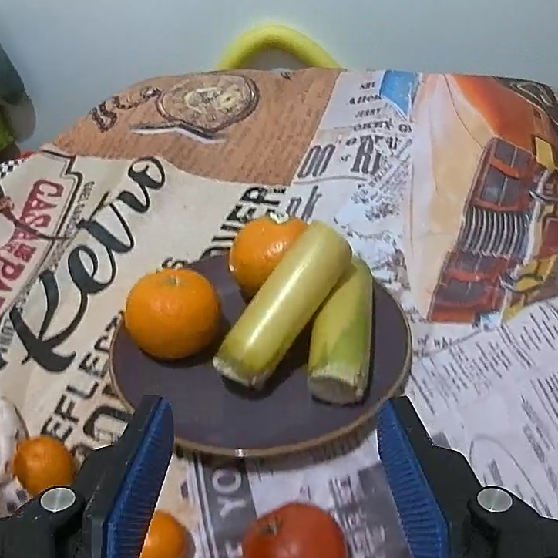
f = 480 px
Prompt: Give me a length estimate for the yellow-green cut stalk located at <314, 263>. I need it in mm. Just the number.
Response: 110

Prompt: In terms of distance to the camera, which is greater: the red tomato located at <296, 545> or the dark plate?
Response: dark plate

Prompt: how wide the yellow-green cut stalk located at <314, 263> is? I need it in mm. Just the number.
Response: 35

